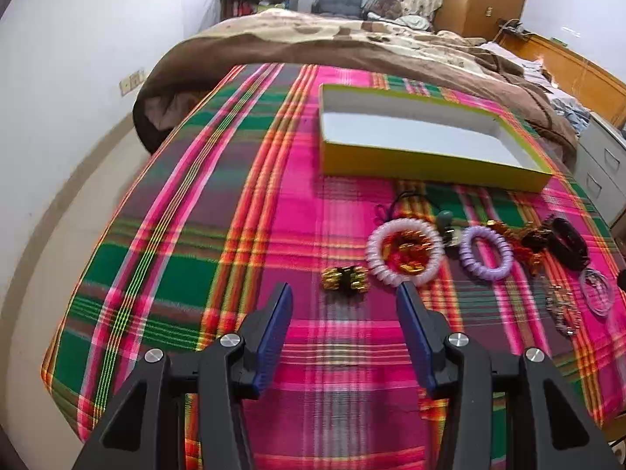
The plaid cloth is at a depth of 18.1 cm.
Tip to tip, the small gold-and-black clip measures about 2.8 cm.
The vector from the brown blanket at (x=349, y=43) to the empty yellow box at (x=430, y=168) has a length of 81.9 cm.
